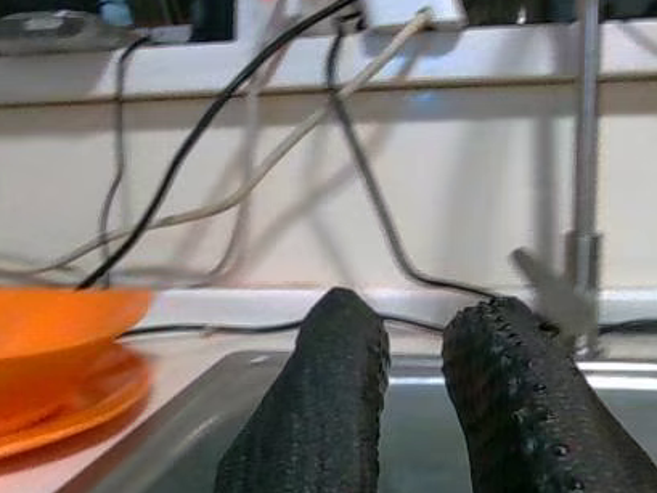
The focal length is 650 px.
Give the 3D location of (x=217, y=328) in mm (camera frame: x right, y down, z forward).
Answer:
(-94, 70, 554)

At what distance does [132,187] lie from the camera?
1.917 feet

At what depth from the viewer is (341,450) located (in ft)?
0.21

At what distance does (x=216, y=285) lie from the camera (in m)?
0.58

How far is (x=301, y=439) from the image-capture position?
65 mm

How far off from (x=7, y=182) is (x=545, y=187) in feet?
1.58

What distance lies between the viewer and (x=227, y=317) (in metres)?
0.56

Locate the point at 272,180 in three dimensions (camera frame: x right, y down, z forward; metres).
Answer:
(-0.047, -0.056, 0.558)

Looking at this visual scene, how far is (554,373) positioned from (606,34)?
44.4 centimetres

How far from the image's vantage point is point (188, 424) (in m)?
0.39

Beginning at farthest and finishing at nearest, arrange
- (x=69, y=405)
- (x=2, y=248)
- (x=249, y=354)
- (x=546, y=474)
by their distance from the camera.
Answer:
(x=2, y=248), (x=249, y=354), (x=69, y=405), (x=546, y=474)

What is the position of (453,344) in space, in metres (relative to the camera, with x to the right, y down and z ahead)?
(0.019, 0.015, 0.098)

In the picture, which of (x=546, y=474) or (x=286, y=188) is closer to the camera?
(x=546, y=474)

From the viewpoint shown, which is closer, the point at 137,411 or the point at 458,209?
the point at 137,411

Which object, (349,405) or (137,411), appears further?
(137,411)

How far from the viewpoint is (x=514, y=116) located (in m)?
0.50

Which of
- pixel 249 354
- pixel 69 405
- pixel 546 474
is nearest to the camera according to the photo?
pixel 546 474

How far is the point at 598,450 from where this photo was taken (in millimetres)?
62

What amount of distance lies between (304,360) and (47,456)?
0.32 metres

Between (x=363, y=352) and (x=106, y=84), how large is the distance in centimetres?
52.5

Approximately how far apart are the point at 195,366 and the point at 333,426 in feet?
1.41

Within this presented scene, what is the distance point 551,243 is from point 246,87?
273mm

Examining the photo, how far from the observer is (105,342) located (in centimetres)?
36.7
